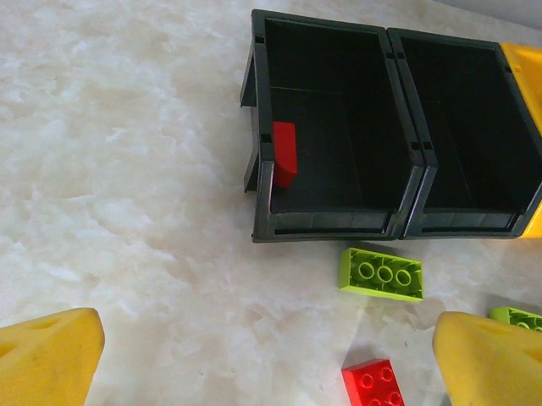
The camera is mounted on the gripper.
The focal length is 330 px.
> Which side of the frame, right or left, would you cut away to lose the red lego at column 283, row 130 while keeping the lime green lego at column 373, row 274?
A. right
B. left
B
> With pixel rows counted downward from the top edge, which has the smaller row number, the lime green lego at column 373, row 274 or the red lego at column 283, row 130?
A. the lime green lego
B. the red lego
B
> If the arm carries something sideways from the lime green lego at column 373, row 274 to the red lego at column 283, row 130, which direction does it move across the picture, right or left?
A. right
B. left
B
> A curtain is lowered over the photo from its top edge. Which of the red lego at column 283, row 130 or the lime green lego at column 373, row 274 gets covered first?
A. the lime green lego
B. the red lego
B
